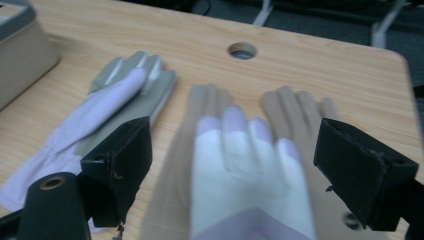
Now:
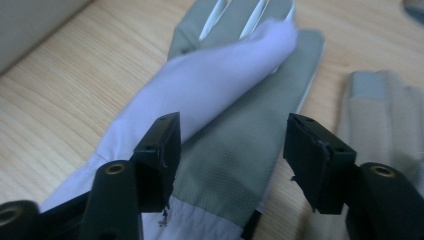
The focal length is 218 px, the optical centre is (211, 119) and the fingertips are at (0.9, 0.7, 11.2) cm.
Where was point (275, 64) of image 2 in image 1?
[136, 88]
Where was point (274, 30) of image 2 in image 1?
[133, 72]
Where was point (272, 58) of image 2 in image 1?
[133, 85]
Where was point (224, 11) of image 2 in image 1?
[120, 68]
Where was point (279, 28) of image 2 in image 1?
[135, 71]
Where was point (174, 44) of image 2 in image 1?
[91, 89]
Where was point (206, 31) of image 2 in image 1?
[110, 79]
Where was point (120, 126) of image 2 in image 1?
[58, 133]
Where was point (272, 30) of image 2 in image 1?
[132, 72]
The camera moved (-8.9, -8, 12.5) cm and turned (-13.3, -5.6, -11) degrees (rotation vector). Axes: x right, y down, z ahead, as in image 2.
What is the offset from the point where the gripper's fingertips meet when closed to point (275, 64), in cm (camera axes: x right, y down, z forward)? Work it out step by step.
Match in image 1: (136, 88)
Lens distortion: small
Corrected for the turn = (136, 88) rotated by (13.3, 5.6, 11) degrees = (167, 23)
Parallax in x = 167 − 275 = -108 px
Pixels from centre = 167 − 211 = -44 px
Depth = (focal length × move right − pixels from centre × move ahead) / parallax = (218 × (-8.9) − (-44) × 12.5) / (-108) = (-1940.2 − (-550)) / (-108) = -1390.2 / (-108) = 12.9 cm
Right of the camera = (x − centre x) × depth / focal length = (275 − 211) × 12.9 / 218 = 3.8 cm
Down from the camera = (y − centre y) × depth / focal length = (64 − 119) × 12.9 / 218 = -3.3 cm
From the fingertips = (right, down, depth) − fingertips = (3.8, -3.3, 12.9) − (0.9, 0.7, 11.2) = (2.9, -4.0, 1.7) cm
Is that point where the fingertips would close? no
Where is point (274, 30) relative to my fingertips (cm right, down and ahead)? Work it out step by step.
Match in image 1: (133, 72)
Lens distortion: small
Corrected for the turn = (133, 72) rotated by (13.3, 5.6, 11) degrees = (166, 4)
Parallax in x = 166 − 274 = -108 px
Pixels from centre = 166 − 211 = -45 px
Depth = (focal length × move right − pixels from centre × move ahead) / parallax = (218 × (-8.9) − (-45) × 12.5) / (-108) = (-1940.2 − (-562.5)) / (-108) = -1377.7 / (-108) = 12.8 cm
Right of the camera = (x − centre x) × depth / focal length = (274 − 211) × 12.8 / 218 = 3.7 cm
Down from the camera = (y − centre y) × depth / focal length = (30 − 119) × 12.8 / 218 = -5.2 cm
From the fingertips = (right, down, depth) − fingertips = (3.7, -5.2, 12.8) − (0.9, 0.7, 11.2) = (2.8, -5.9, 1.6) cm
Is that point where the fingertips would close? no
